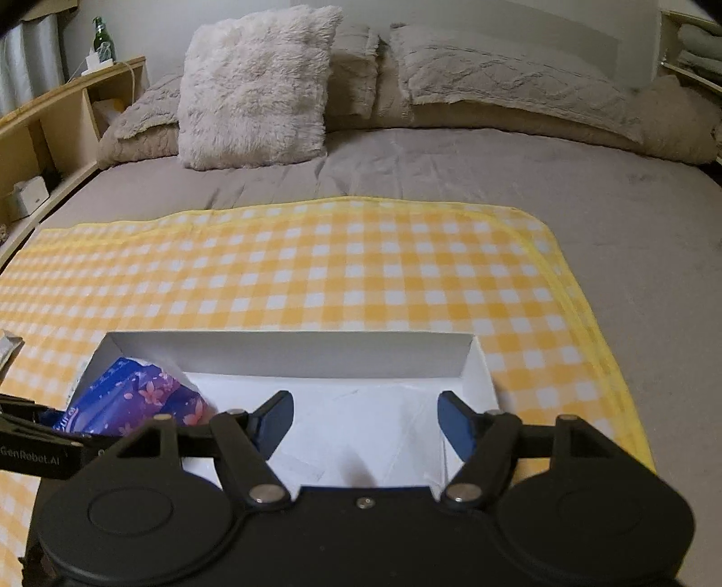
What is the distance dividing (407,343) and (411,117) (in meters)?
0.645

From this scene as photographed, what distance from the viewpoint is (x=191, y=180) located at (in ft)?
1.871

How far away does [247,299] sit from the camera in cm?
33.0

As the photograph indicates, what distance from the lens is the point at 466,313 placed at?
30.4 cm

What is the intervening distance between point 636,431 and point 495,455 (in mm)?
243

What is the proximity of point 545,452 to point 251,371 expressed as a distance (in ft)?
0.748

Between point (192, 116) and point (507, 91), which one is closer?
point (192, 116)

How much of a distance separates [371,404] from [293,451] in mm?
66

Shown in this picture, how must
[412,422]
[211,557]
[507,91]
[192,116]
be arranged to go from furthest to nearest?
[507,91] > [192,116] > [412,422] > [211,557]

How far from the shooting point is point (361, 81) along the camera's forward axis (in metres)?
0.626

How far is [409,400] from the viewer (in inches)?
9.43

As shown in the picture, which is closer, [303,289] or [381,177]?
[303,289]

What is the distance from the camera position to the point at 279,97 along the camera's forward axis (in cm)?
50.8

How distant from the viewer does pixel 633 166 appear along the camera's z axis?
577mm

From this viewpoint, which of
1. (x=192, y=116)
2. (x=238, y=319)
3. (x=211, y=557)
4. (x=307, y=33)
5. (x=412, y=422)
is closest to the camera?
(x=211, y=557)

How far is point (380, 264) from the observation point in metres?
0.352

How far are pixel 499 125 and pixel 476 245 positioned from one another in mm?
507

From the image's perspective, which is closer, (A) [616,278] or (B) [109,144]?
(A) [616,278]

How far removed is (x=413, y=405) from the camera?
0.237m

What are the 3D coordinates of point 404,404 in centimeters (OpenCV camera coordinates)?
(2.6, 6.6, 23.8)

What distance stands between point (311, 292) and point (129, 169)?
2.412 feet

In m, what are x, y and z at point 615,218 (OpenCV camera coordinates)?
(0.398, -0.155, 0.420)

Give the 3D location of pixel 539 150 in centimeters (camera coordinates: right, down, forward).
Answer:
(37.1, -35.6, 60.1)
